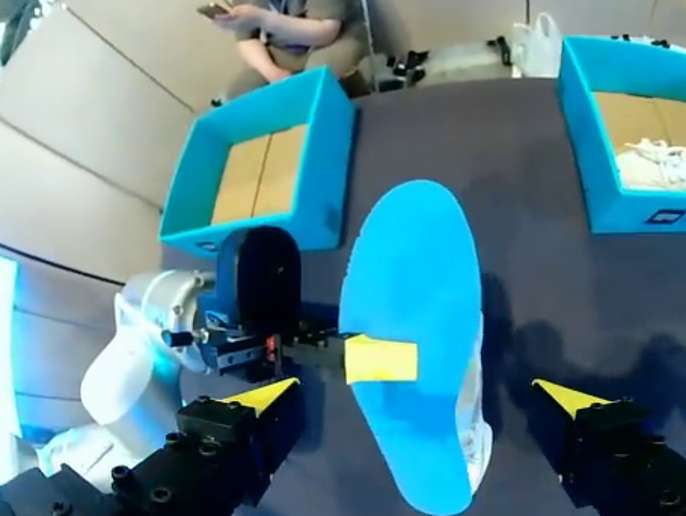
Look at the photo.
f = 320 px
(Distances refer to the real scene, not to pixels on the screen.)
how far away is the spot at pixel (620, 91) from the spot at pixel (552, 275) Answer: roughly 41.3 centimeters
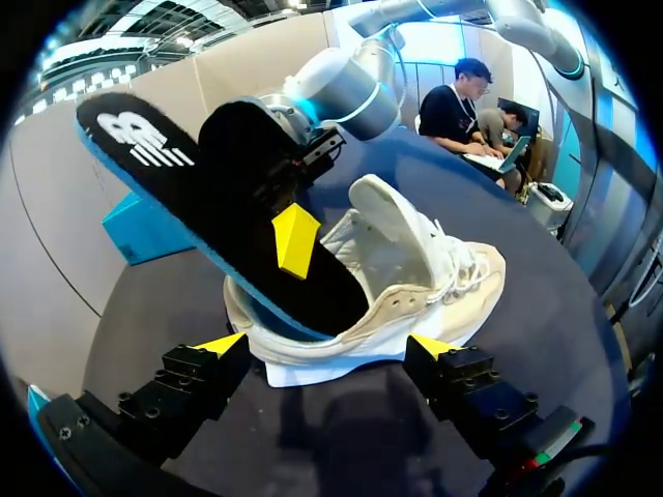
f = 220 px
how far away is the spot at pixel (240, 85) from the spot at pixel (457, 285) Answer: roughly 260.9 centimeters
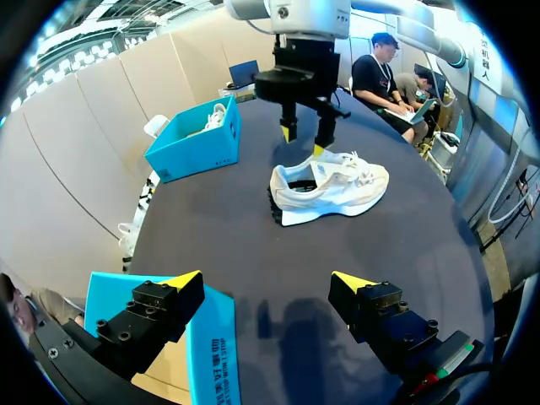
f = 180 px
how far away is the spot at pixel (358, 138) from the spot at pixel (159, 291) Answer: roughly 65.8 centimeters
